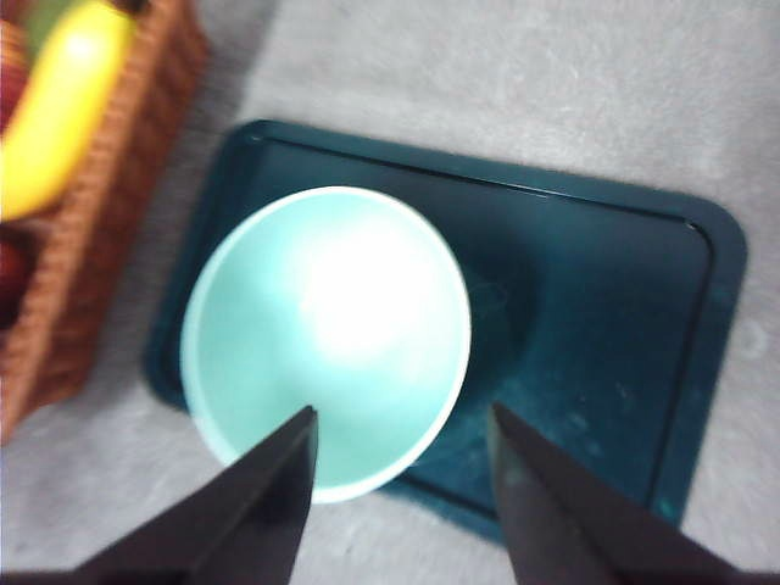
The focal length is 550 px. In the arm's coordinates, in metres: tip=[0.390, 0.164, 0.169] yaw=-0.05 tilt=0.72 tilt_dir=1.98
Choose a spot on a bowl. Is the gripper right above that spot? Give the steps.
Bowl: pixel (323, 330)
Where the gripper would land: (506, 432)
Gap right in the image ≈ -0.085 m
Gap up in the image ≈ 0.048 m
Image right, in the arm's axes = (cos(yaw), sin(yaw)) = (cos(-0.05), sin(-0.05)) = (0.999, -0.050)
Image up, in the arm's axes = (-sin(yaw), cos(yaw)) = (0.050, 0.999)
Move = gap right × image right + gap up × image up = -0.085 × (0.999, -0.050) + 0.048 × (0.050, 0.999) = (-0.083, 0.052) m
Target = tip + move = (0.390, 0.164) + (-0.083, 0.052) = (0.307, 0.216) m
Distance to move = √((-0.083)² + 0.052²) = 0.098 m
Lined up (within 0.02 m)? 0.098 ≥ 0.02, so no
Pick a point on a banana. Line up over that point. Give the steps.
Banana: pixel (61, 99)
Where the gripper would land: (506, 432)
Gap right in the image ≈ -0.204 m
Gap up in the image ≈ 0.159 m
Image right, in the arm's axes = (cos(yaw), sin(yaw)) = (cos(-0.05), sin(-0.05)) = (0.999, -0.050)
Image up, in the arm's axes = (-sin(yaw), cos(yaw)) = (0.050, 0.999)
Move = gap right × image right + gap up × image up = -0.204 × (0.999, -0.050) + 0.159 × (0.050, 0.999) = (-0.196, 0.169) m
Target = tip + move = (0.390, 0.164) + (-0.196, 0.169) = (0.194, 0.333) m
Distance to move = √((-0.196)² + 0.169²) = 0.259 m
Lined up before the move (within 0.02 m)? 0.259 ≥ 0.02, so no
